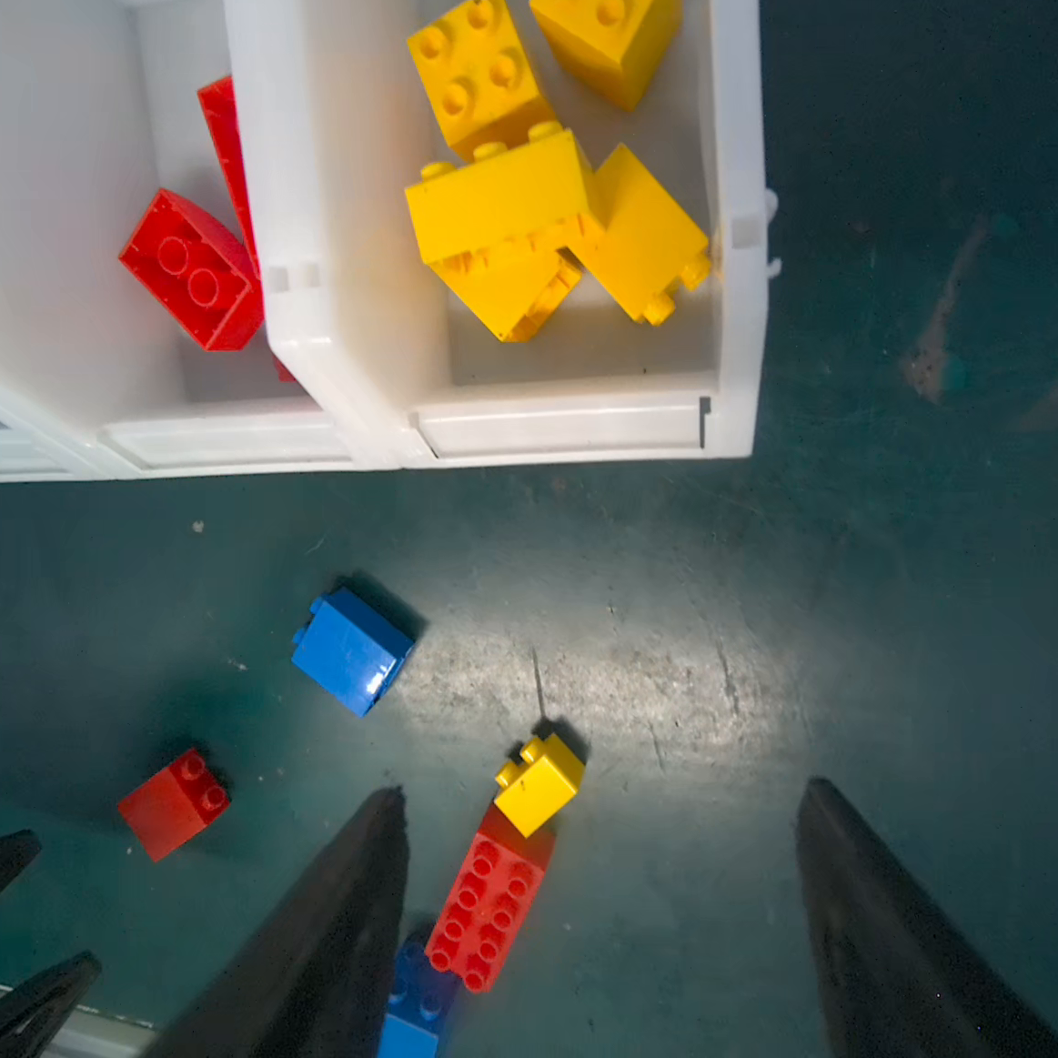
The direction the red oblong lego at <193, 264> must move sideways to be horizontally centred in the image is right.
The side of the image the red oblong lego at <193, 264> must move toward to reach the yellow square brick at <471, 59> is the right.
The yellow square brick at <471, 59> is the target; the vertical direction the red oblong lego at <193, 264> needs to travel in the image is up.
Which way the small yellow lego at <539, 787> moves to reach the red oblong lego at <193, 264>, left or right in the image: left.
